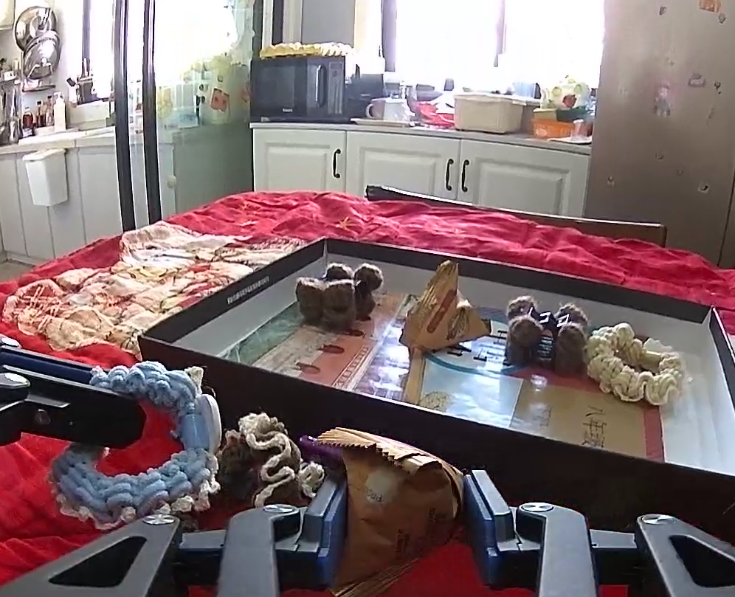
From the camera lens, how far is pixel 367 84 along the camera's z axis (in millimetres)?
2103

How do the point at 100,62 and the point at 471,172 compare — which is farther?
the point at 100,62

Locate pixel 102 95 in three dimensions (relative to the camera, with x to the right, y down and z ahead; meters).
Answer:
(-1.735, -1.351, 3.136)

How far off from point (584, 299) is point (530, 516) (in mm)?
321

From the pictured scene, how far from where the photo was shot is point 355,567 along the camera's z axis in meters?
0.117

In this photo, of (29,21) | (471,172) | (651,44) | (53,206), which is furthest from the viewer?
(29,21)

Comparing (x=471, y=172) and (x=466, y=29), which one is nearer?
(x=471, y=172)

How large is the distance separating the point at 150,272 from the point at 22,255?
3292 millimetres

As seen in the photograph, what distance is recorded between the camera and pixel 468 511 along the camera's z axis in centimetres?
11.7

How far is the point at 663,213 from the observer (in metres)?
1.274

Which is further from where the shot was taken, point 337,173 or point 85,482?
point 337,173

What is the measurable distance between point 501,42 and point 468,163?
68.2 centimetres

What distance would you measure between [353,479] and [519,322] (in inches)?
8.71

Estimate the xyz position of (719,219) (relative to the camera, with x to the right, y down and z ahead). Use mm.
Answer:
(897, -225, 1202)

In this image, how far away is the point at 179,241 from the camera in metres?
0.606

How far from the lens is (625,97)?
1233mm

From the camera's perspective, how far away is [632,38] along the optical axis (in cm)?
117.1

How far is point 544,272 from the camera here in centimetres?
39.5

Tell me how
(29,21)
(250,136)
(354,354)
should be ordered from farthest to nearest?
(29,21) → (250,136) → (354,354)

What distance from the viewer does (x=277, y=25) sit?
2.324m

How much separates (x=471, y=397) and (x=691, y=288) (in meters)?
0.344

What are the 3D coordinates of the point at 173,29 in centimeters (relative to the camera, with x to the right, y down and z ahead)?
(-78.3, -107.9, 191.3)

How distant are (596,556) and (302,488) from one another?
10.8 centimetres
